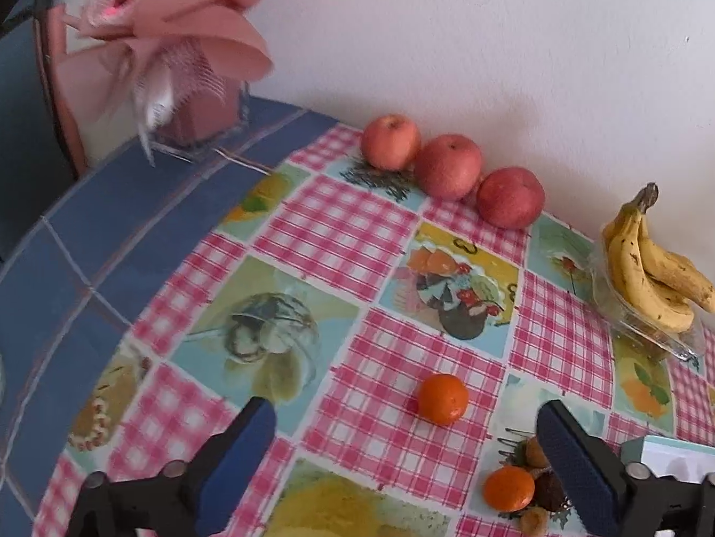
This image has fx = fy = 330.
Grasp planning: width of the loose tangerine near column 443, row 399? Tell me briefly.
Just about 3.6 cm.

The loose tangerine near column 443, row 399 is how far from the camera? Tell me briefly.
Roughly 20.8 cm.

